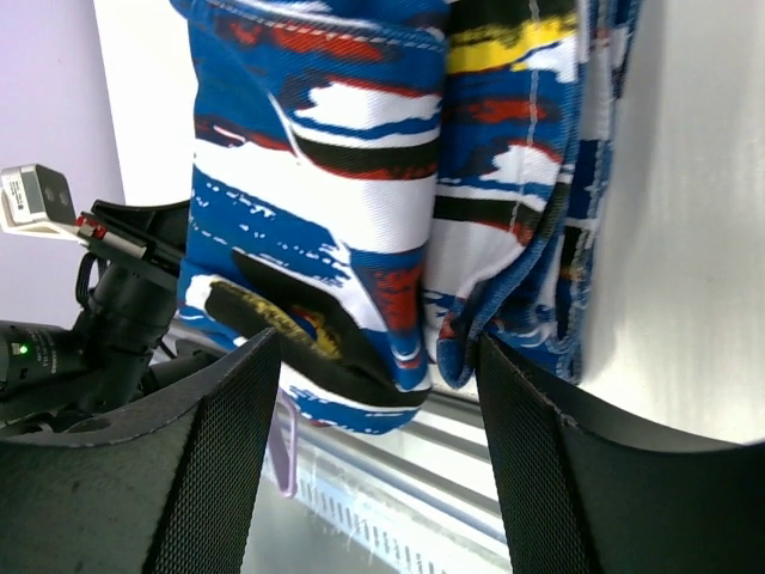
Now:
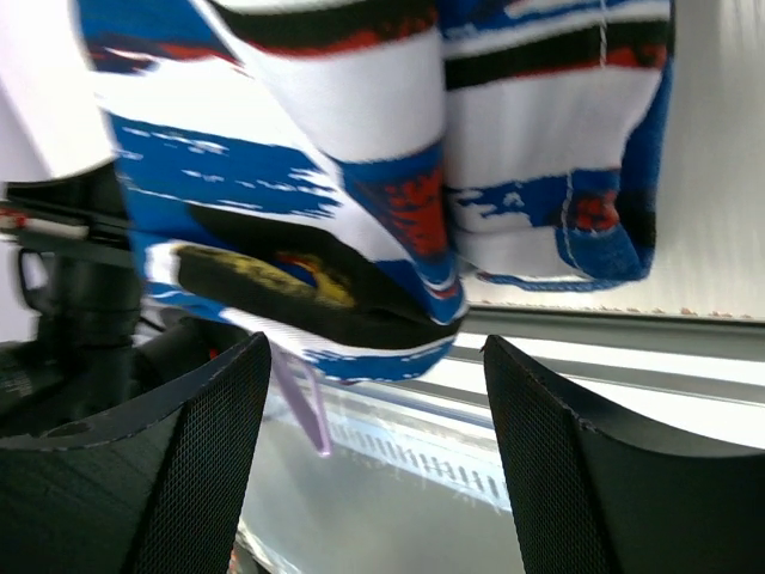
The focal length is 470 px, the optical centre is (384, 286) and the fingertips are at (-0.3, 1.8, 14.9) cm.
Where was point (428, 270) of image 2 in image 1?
[397, 343]
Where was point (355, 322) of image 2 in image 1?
[335, 371]
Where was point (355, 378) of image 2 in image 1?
[325, 420]
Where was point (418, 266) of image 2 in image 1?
[390, 338]
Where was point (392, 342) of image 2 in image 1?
[360, 396]
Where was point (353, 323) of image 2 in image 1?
[333, 372]
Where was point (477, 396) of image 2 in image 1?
[431, 474]
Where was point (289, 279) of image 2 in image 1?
[295, 326]
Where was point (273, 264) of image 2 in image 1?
[286, 312]
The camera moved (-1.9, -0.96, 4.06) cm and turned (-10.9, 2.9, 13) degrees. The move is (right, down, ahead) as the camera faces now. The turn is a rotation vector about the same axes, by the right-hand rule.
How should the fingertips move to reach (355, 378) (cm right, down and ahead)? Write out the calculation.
Same point in image 1: (325, 420)
Lens distortion: small
With the camera's turn undone = (325, 420) rotated by (10.9, -2.9, -13) degrees = (324, 340)
Parallax in y = 340 − 378 = -38 px
Pixels from centre = 340 − 286 = 54 px
Depth = (focal length × move down − pixels from centre × move ahead) ÷ parallax = (470 × (-0.96) − 54 × 4.06) ÷ (-38) = (-451.2 − 219.24) ÷ (-38) = -670.44 ÷ (-38) = 17.6 cm
Right of the camera = (x − centre x) × depth ÷ focal length = (355 − 384) × 17.6 ÷ 470 = -1.1 cm
Down from the camera = (y − centre y) × depth ÷ focal length = (378 − 286) × 17.6 ÷ 470 = 3.4 cm
Offset = (right, down, depth) − fingertips = (-1.1, 3.4, 17.6) − (-0.3, 1.8, 14.9) = (-0.8, 1.6, 2.7) cm
If I closed now, would that point be between the fingertips? no
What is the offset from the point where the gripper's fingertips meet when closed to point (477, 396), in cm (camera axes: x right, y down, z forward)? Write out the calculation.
Same point in image 1: (431, 474)
Lens distortion: small
With the camera's turn undone = (431, 474) rotated by (10.9, -2.9, -13) degrees = (434, 365)
Parallax in x = 434 − 477 = -43 px
Pixels from centre = 434 − 384 = 50 px
Depth = (focal length × move right − pixels from centre × move ahead) ÷ parallax = (470 × (-1.9) − 50 × 4.06) ÷ (-43) = (-893 − 203) ÷ (-43) = -1096 ÷ (-43) = 25.5 cm
Right of the camera = (x − centre x) × depth ÷ focal length = (477 − 384) × 25.5 ÷ 470 = 5.0 cm
Down from the camera = (y − centre y) × depth ÷ focal length = (396 − 286) × 25.5 ÷ 470 = 6.0 cm
Offset = (right, down, depth) − fingertips = (5.0, 6.0, 25.5) − (-0.3, 1.8, 14.9) = (5.3, 4.2, 10.6) cm
If I closed now, would that point be between the fingertips? no
